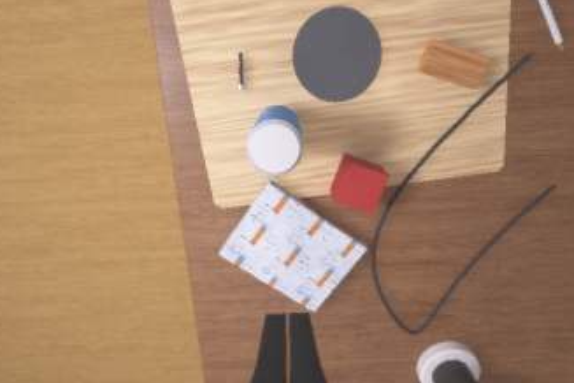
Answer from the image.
Centering the claw on the coaster @ (337, 53) means moving it 61 mm right and 85 mm up.
The gripper-frame move from the fingertips to the block @ (453, 64) is 189 mm right, 74 mm up and 367 mm forward.
Horizontally, the spot at (388, 195) is offset from the gripper to the right.
Depth-wise, along the approach, the can @ (276, 141) lies in front of the fingers by 255 mm.
Depth-wise, along the approach, the block @ (358, 183) lies in front of the fingers by 335 mm.
Projected onto the approach axis, the distance from the fingertips to the spot at (387, 37) comes to 391 mm.
The gap between the jaw tips and the box @ (292, 246) is about 393 mm.
